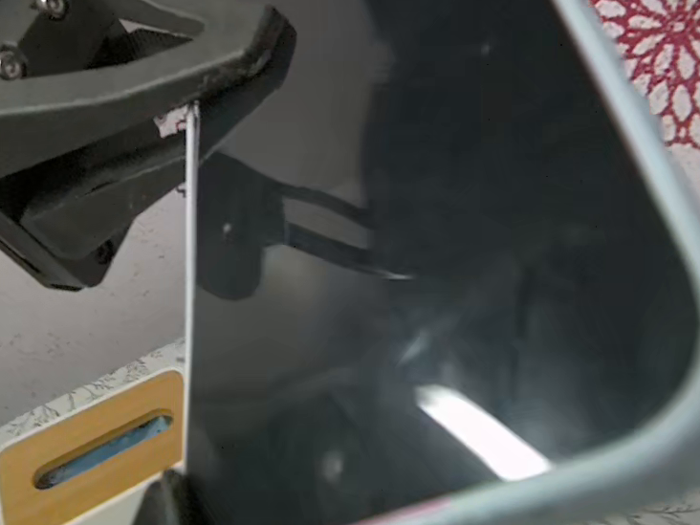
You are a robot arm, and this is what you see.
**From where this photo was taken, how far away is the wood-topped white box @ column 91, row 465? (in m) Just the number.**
0.523

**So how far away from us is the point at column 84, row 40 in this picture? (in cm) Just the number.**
14.9

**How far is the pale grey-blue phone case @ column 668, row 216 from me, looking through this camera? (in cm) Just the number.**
7.8

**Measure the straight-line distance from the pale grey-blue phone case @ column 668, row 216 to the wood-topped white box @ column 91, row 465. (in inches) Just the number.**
21.0

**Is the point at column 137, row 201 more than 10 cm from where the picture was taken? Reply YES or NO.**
YES

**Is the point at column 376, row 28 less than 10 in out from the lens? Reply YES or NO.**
YES

